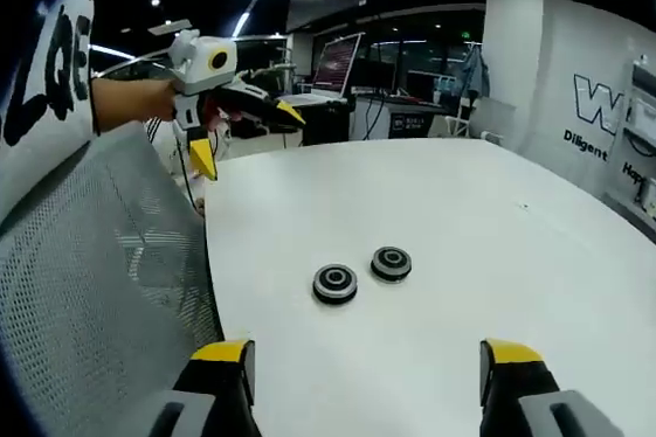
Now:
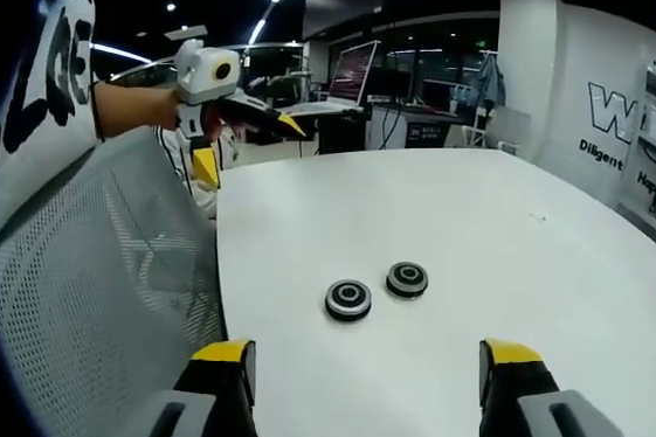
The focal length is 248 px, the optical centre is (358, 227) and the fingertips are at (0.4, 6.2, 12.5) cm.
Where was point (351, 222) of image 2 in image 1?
[336, 210]
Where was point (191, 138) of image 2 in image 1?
[187, 129]
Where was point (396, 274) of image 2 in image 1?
[381, 257]
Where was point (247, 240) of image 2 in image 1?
[237, 230]
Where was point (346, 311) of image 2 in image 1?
[333, 294]
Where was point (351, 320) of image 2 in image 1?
[338, 303]
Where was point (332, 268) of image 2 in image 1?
[318, 255]
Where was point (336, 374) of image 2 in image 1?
[325, 356]
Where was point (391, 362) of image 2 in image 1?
[378, 344]
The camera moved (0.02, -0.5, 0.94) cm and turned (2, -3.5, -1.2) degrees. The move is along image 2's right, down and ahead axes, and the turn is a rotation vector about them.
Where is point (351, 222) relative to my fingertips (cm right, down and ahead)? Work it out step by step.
Match in image 1: (336, 210)
Lens distortion: small
With the camera's turn undone = (336, 210) rotated by (-2, 3.5, 1.2) degrees = (351, 218)
Disparity in y = 218 - 222 = -4 px, too small to triangulate
Depth by eye ≈ 36.4 cm
Right of the camera = (x - centre x) * depth / focal length = (351 - 358) * 36.4 / 248 = -1.0 cm
Down from the camera = (y - centre y) * depth / focal length = (222 - 227) * 36.4 / 248 = -0.7 cm
Offset = (right, down, depth) - fingertips = (-1.0, -0.7, 36.4) - (0.4, 6.2, 12.5) = (-1.4, -6.9, 23.9) cm
If I closed now, would that point be between the fingertips? no
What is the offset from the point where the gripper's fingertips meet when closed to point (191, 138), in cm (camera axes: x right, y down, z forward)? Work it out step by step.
Match in image 1: (187, 129)
Lens distortion: too large to triangulate
Depth by eye ≈ 21.4 cm
Right of the camera ≈ -18.4 cm
Down from the camera ≈ -9.8 cm
Offset = (right, down, depth) - fingertips = (-18.4, -9.8, 21.4) - (0.4, 6.2, 12.5) = (-18.8, -16.0, 8.9) cm
If I closed now, would that point be between the fingertips? no
